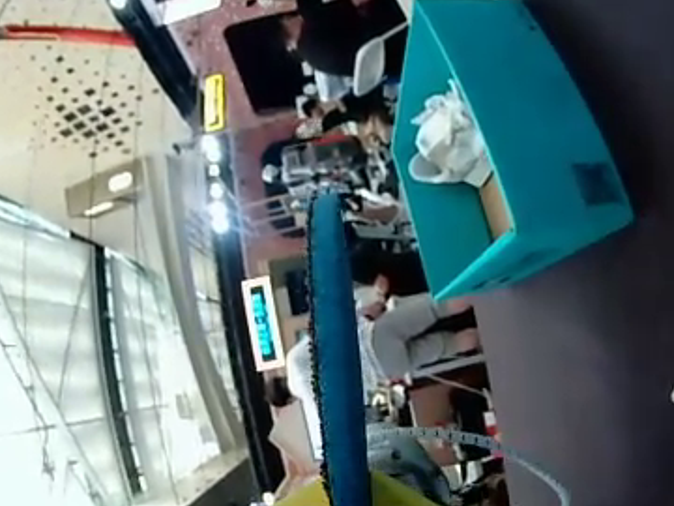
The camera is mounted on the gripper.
- What's the 3D distance point column 70, row 167 to point column 154, row 328?
- 11.5 feet
- What's the 3D distance point column 201, row 57 to point column 126, row 461?
- 22.8 feet
- What's the 3D distance point column 379, row 113 to point column 70, row 297?
- 18.1 feet
- Determine whether point column 379, row 113 is located at a distance greater than 9 feet from the camera.
- Yes
